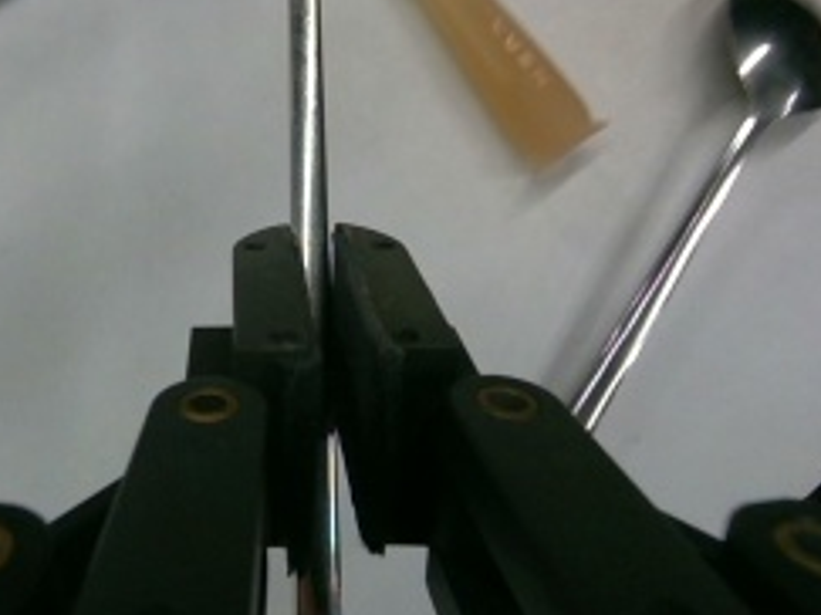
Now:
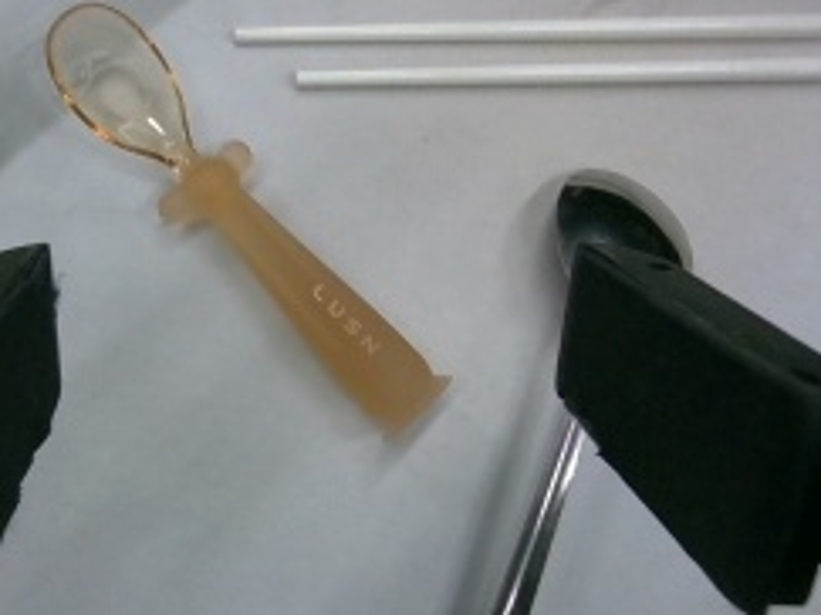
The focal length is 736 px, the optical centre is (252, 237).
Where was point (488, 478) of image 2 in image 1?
[619, 231]
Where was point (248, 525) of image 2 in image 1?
[395, 233]
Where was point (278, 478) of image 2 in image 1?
[427, 198]
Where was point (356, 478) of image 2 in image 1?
[498, 210]
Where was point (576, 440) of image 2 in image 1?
[706, 213]
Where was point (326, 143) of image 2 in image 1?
out of view
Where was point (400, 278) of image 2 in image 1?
[563, 42]
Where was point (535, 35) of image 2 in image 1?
out of view
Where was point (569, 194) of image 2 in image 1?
out of view
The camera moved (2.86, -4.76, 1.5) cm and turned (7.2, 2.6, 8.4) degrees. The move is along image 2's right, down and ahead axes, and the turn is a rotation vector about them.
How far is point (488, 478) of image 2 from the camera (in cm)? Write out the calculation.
In image 1: (619, 231)
Lens distortion: small
With the camera's turn undone = (619, 231) rotated by (-7.2, -2.6, -8.4) degrees = (581, 272)
Disparity in y = 272 - 478 = -206 px
Pixels from centre = 272 - 237 = 35 px
Depth = (focal length * move down - pixels from centre * move ahead) / disparity = (736 * (-4.76) - 35 * 1.5) / (-206) = (-3503.36 - 52.5) / (-206) = -3555.86 / (-206) = 17.3 cm
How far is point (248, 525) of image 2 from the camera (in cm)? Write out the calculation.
In image 1: (395, 233)
Lens distortion: small
With the camera's turn undone = (395, 233) rotated by (-7.2, -2.6, -8.4) degrees = (366, 307)
Disparity in y = 307 - 525 = -218 px
Pixels from centre = 307 - 237 = 70 px
Depth = (focal length * move down - pixels from centre * move ahead) / disparity = (736 * (-4.76) - 70 * 1.5) / (-218) = (-3503.36 - 105) / (-218) = -3608.36 / (-218) = 16.6 cm
